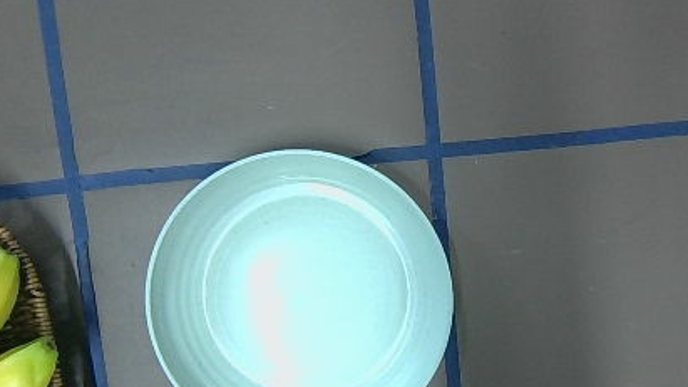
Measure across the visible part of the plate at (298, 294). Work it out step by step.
Physical size ≈ 19.5 cm
Edge pixels: (153, 254), (445, 341)
Size in the image = √((445 − 153)² + (341 − 254)²) = 305 px
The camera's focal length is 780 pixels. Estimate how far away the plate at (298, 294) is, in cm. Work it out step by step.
Depth = focal length × physical size / size in the image = 780 × 19.5 / 305 = 49.9 cm
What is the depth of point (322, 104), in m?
0.513
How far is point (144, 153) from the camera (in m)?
0.509
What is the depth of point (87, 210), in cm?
51.1
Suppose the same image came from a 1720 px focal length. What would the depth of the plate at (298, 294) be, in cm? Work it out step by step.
Depth = focal length × physical size / size in the image = 1720 × 19.5 / 305 = 110.0 cm
